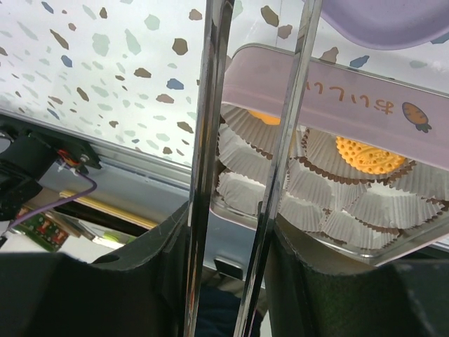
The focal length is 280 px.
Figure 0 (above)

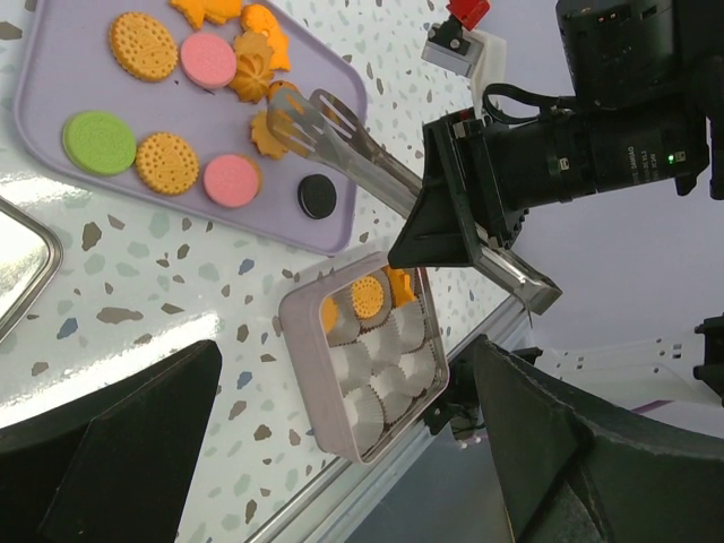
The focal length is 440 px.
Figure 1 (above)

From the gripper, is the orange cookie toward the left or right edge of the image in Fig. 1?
Left.
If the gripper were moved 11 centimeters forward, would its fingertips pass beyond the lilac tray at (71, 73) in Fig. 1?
No.
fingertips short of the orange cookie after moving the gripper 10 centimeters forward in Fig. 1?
Yes.
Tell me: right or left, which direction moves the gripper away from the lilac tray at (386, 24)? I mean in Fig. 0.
Left.
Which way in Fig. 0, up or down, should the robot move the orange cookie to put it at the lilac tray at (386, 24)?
Up.
